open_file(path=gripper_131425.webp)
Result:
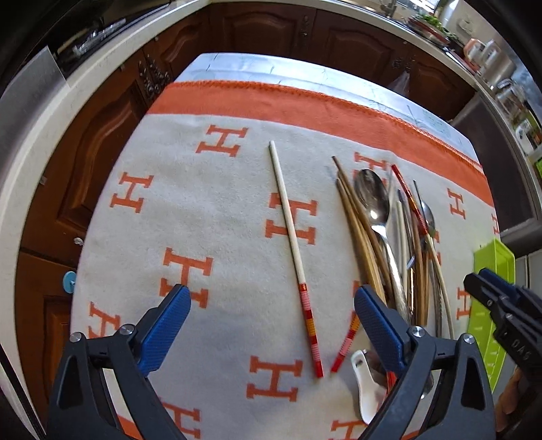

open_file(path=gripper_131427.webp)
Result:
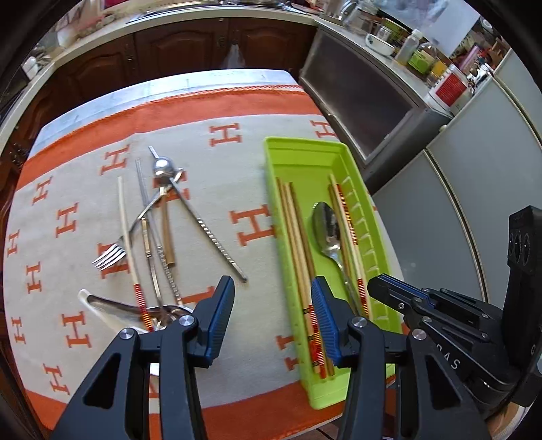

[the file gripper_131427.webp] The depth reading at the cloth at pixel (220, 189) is 24 centimeters.
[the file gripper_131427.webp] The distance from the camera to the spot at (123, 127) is 25 centimeters.
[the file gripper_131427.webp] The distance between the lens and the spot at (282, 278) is 22 centimeters.
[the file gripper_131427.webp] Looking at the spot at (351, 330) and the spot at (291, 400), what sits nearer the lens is the spot at (351, 330).
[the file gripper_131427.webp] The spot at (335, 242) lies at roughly 23 centimeters from the camera.
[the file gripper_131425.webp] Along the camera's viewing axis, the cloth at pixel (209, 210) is 19 centimeters out.
